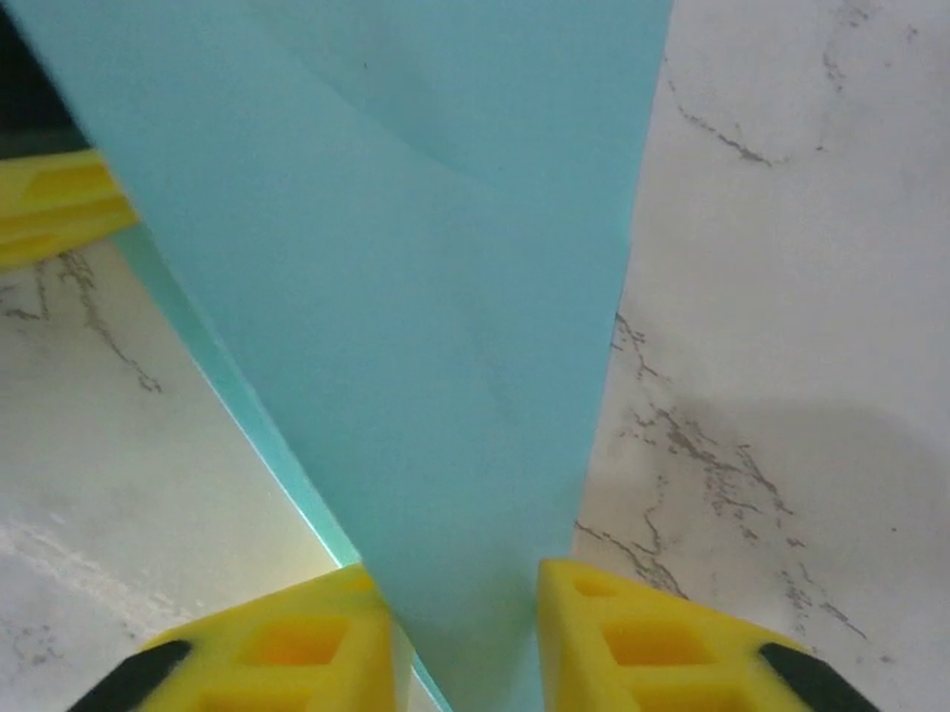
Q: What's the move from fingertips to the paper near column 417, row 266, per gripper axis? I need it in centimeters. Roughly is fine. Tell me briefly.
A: The move is 1 centimeter left, 5 centimeters up and 2 centimeters forward.
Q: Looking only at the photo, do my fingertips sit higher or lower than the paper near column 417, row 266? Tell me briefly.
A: The fingertips are lower in the photo.
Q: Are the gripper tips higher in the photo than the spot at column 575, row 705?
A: Yes.
